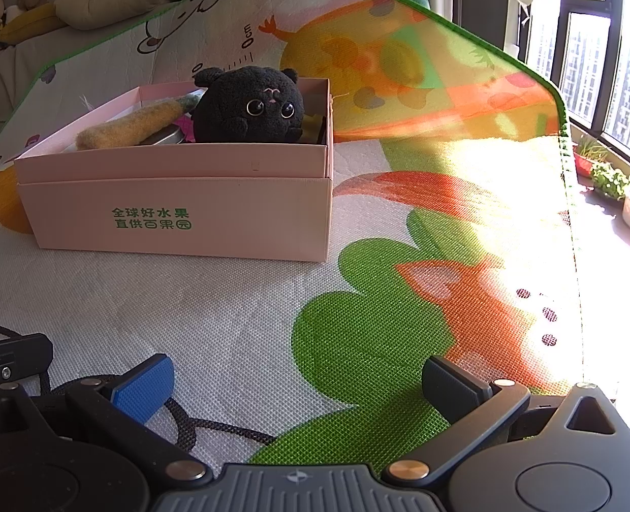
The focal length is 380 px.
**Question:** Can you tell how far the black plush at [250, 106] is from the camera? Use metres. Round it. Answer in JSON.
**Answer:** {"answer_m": 0.22}

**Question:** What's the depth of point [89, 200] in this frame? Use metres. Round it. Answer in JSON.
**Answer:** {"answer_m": 0.19}

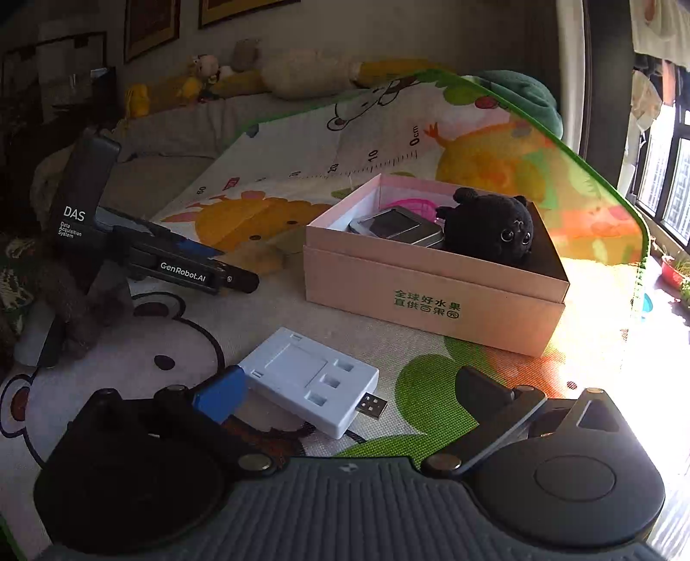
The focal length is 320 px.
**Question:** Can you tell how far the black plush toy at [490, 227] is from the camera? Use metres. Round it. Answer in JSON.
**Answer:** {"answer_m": 0.23}

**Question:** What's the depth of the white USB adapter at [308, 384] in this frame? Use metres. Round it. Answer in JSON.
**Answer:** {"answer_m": 0.18}

